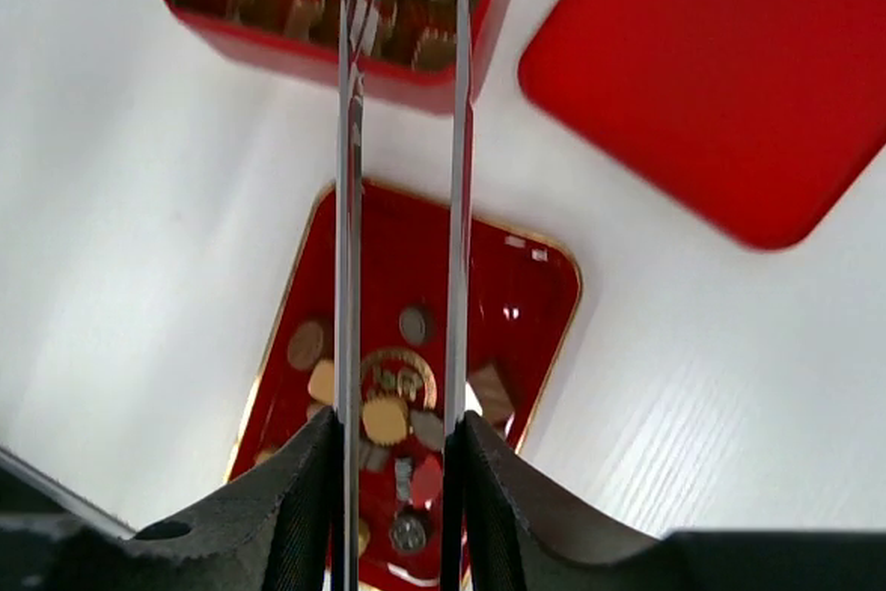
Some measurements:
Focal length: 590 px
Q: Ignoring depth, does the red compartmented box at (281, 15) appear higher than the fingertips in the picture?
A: yes
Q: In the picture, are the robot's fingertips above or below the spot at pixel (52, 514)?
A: above
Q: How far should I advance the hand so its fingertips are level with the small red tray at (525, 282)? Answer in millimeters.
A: approx. 173 millimeters
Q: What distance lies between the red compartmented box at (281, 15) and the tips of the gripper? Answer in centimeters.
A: approx. 31.7 centimeters
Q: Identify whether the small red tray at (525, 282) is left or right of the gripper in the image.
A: right
